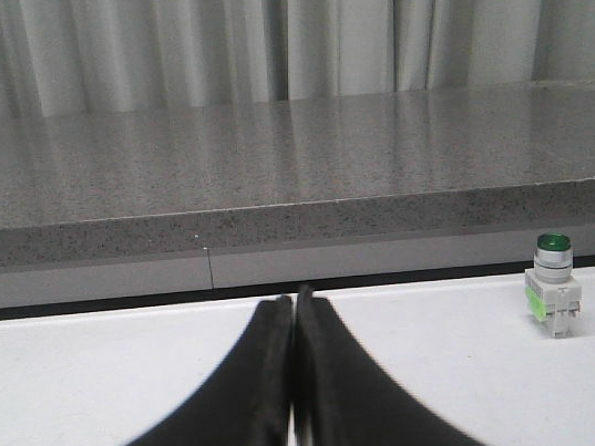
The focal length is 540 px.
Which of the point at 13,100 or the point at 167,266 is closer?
the point at 167,266

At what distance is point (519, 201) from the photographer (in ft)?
1.684

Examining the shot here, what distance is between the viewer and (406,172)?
573mm

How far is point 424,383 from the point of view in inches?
16.11

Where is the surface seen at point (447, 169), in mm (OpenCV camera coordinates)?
(156, -56, 569)

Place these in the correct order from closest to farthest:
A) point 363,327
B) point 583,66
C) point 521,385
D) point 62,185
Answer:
point 521,385, point 363,327, point 62,185, point 583,66

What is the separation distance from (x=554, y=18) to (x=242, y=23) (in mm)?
640

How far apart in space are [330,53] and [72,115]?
53.1 cm

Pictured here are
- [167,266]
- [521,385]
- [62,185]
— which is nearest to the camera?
[521,385]

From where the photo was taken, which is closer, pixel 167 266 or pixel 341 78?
pixel 167 266

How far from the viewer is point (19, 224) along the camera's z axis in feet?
1.681

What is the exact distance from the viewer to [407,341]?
458 millimetres

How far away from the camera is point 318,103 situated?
1022mm

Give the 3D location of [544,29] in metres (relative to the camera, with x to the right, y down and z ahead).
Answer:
(0.503, -0.395, 1.111)

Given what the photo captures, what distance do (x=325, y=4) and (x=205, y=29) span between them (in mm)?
235

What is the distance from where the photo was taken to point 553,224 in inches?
20.98

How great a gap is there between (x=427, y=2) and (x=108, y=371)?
886 millimetres

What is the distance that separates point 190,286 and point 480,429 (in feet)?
0.992

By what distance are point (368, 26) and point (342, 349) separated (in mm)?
1028

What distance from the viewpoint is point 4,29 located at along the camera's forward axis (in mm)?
1037

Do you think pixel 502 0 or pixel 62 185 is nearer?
pixel 62 185

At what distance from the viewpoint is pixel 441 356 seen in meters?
0.436

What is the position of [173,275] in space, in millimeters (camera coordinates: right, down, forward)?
(-123, 52, 541)
